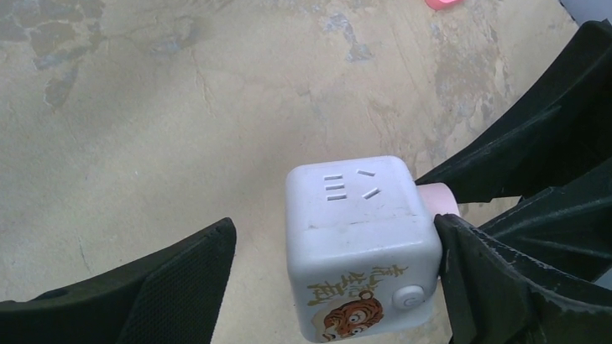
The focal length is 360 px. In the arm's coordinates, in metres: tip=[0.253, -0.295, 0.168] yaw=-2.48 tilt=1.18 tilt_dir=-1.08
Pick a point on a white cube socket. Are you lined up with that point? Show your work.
White cube socket: pixel (364, 247)
Where the gripper would land, going straight down: (339, 220)
Gap right in the image ≈ 0.000 m
Gap up in the image ≈ -0.011 m
Image right, in the arm's axes = (cos(yaw), sin(yaw)) = (cos(-2.48), sin(-2.48)) = (-0.789, -0.614)
Image up, in the arm's axes = (-sin(yaw), cos(yaw)) = (0.614, -0.789)
Move = gap right · image right + gap up · image up = 0.000 · (-0.789, -0.614) + (-0.011) · (0.614, -0.789) = (-0.007, 0.009) m
Target = tip + move = (0.253, -0.295) + (-0.007, 0.009) = (0.246, -0.286) m
Length of the move = √((-0.007)² + 0.009²) = 0.011 m
Lined up (within 0.02 m)? 0.011 < 0.02, so yes
